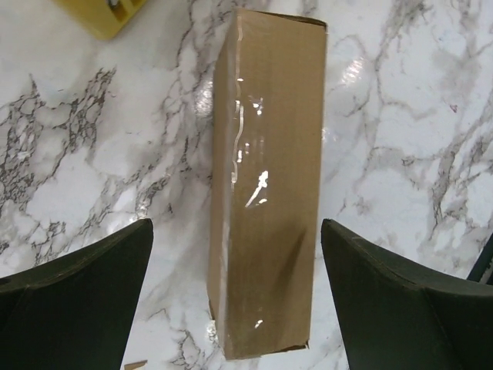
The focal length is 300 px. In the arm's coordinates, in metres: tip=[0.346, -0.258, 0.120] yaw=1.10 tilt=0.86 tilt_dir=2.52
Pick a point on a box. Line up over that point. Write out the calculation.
Box: at (269, 75)
Going straight down, the gripper lands at: (235, 226)
Error right in the picture ≈ 0.018 m
Error up in the picture ≈ 0.075 m
Picture right, in the arm's axes = (cos(yaw), sin(yaw)) = (cos(1.10), sin(1.10)) = (0.454, 0.891)
Picture up, in the arm's axes = (-sin(yaw), cos(yaw)) = (-0.891, 0.454)
Move = error right × picture right + error up × picture up = 0.018 × (0.454, 0.891) + 0.075 × (-0.891, 0.454) = (-0.059, 0.050) m
Target = tip + move = (0.346, -0.258) + (-0.059, 0.050) = (0.287, -0.208) m
Distance to move = √((-0.059)² + 0.050²) = 0.077 m
Lined up before the move (within 0.02 m)? 0.077 ≥ 0.02, so no
